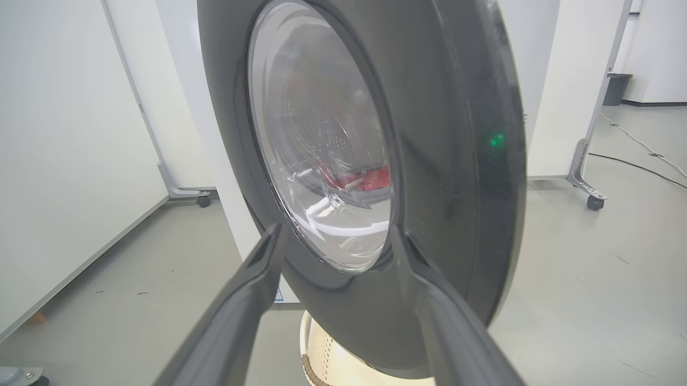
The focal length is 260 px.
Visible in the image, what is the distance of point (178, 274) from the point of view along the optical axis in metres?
0.847

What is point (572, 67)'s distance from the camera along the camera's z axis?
0.871 m

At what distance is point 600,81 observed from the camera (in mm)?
883

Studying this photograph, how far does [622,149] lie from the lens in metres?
1.447

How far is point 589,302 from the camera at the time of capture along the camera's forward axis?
2.053 ft

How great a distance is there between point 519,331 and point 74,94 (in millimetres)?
1466

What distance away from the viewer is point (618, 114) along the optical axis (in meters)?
2.063

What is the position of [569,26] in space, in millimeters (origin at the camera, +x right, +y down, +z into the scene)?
(742, -595, 810)

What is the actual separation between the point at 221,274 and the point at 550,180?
58.51 inches

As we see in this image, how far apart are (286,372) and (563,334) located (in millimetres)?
614

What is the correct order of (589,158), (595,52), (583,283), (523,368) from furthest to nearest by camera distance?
(589,158)
(595,52)
(583,283)
(523,368)

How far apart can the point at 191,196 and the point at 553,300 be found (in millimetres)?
1487

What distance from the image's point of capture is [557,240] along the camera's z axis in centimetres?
84.5

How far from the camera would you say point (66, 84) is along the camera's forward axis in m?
0.782

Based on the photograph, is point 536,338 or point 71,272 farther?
point 71,272

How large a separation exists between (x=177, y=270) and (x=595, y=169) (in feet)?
6.378

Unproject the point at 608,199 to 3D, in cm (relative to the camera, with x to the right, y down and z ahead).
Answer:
(109.5, -2.7, 103.1)

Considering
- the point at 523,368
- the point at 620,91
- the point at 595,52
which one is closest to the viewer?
the point at 523,368

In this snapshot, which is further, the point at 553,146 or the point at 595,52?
the point at 553,146

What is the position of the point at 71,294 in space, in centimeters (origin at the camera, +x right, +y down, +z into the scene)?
(-88.3, 28.7, 79.5)

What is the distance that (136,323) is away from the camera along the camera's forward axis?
68.4 cm

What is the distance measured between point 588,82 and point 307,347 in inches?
49.10

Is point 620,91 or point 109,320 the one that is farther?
point 620,91
